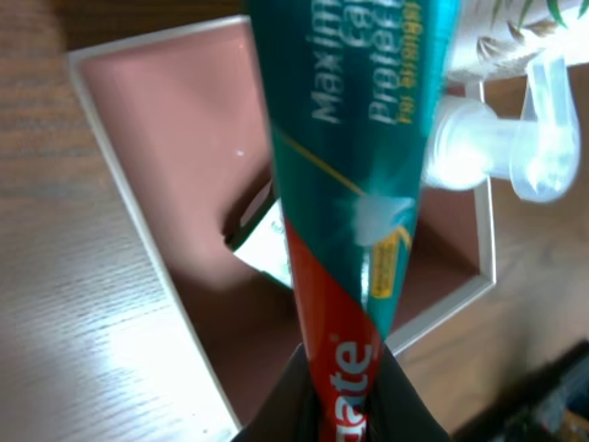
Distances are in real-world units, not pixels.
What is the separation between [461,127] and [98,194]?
192mm

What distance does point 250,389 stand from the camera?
229 millimetres

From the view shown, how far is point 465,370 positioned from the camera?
1.406 feet

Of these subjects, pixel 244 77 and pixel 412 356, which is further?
pixel 412 356

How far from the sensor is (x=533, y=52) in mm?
135

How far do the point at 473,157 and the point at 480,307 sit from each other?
302 mm

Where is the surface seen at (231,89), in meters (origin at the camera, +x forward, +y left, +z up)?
(0.244, 0.037, 0.079)

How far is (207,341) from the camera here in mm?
272

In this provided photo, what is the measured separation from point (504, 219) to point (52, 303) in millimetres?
391

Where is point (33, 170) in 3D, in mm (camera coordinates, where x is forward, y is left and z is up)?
(215, 132, 26)

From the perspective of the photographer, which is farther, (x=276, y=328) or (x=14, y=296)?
(x=276, y=328)

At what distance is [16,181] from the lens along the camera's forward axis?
213 mm

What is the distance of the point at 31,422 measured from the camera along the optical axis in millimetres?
243

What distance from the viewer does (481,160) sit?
16.5cm

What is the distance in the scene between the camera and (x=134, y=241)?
0.244 m

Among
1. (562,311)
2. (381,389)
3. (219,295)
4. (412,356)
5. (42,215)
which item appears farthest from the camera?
(562,311)

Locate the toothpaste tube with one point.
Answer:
(342,184)

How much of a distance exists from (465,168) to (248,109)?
140mm
